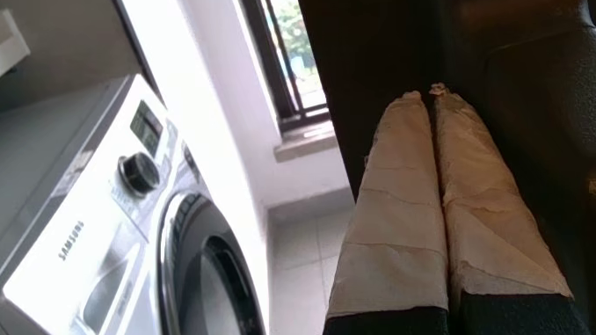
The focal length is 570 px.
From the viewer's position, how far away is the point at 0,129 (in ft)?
3.236

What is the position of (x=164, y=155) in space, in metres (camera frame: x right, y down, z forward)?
(-0.215, -0.020, 0.977)

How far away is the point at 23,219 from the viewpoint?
0.663m

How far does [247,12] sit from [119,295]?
4.162ft

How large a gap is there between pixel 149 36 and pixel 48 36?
191 mm

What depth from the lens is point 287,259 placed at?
1877mm

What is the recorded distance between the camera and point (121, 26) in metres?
1.103

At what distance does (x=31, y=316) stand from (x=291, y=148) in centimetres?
140.9

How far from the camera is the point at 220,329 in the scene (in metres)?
1.042

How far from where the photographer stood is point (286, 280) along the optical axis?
5.897ft

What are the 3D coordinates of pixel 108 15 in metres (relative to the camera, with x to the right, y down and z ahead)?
(-0.343, -0.280, 1.090)

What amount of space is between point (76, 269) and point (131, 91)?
411mm

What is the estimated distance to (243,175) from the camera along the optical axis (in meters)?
1.874

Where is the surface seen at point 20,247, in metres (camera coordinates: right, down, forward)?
(-0.272, 0.079, 0.610)

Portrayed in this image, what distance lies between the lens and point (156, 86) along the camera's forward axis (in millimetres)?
1167

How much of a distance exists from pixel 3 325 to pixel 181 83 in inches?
34.85

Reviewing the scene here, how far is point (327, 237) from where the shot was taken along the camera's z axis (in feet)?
6.288

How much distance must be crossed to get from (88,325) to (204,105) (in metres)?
0.990
